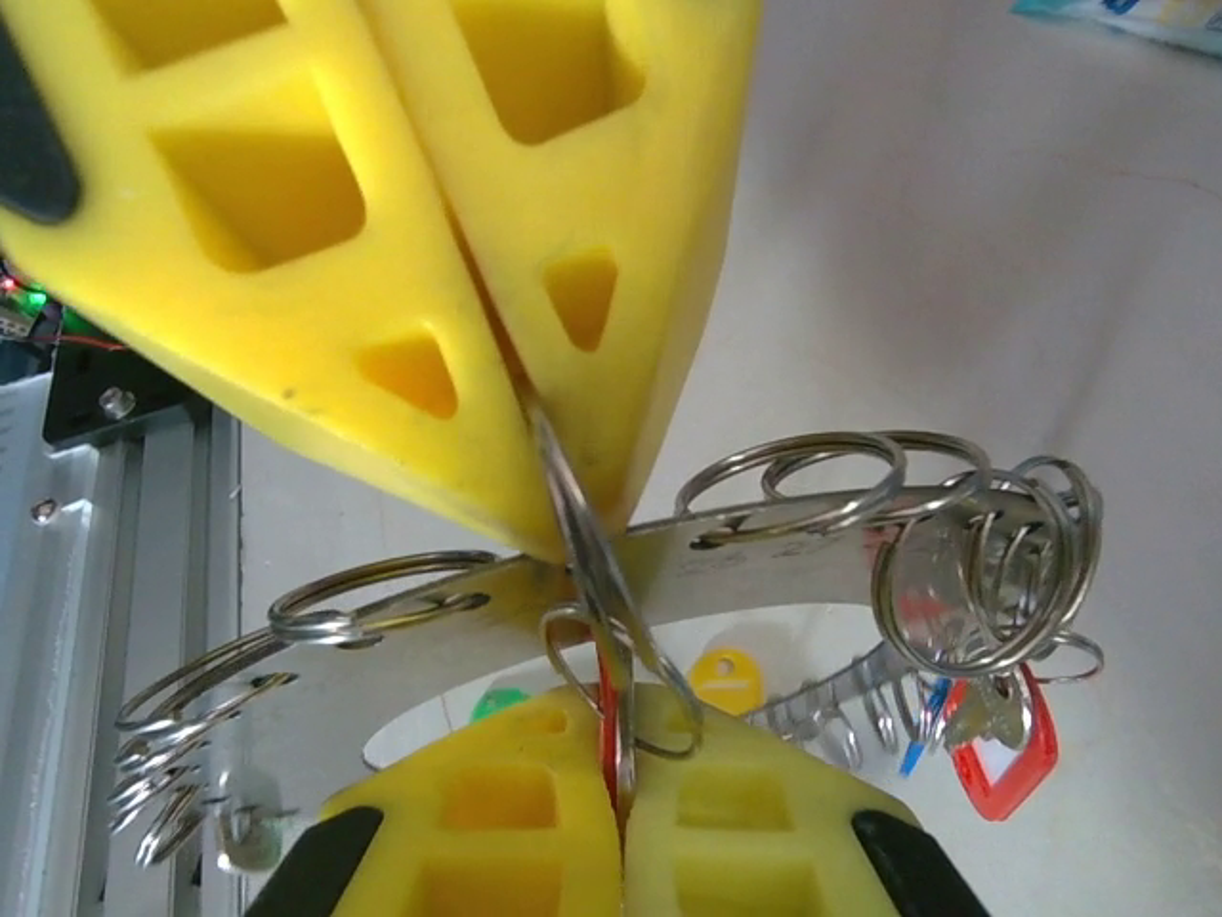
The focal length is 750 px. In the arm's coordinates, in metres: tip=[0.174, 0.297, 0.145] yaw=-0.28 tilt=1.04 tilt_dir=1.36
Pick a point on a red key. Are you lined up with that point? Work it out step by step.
Red key: at (613, 702)
Spot straight below the gripper: (672, 843)
Gap right in the image ≈ 0.002 m
Gap up in the image ≈ -0.002 m
Image right, in the arm's axes = (cos(yaw), sin(yaw)) = (cos(-0.28), sin(-0.28)) = (0.961, -0.276)
Image up, in the arm's axes = (-sin(yaw), cos(yaw)) = (0.276, 0.961)
Move = gap right × image right + gap up × image up = 0.002 × (0.961, -0.276) + (-0.002) × (0.276, 0.961) = (0.001, -0.002) m
New position = tip + move = (0.174, 0.297) + (0.001, -0.002) = (0.175, 0.295) m
Distance to move = √(0.001² + (-0.002)²) = 0.002 m
Lined up (within 0.02 m)? 0.002 < 0.02, so yes
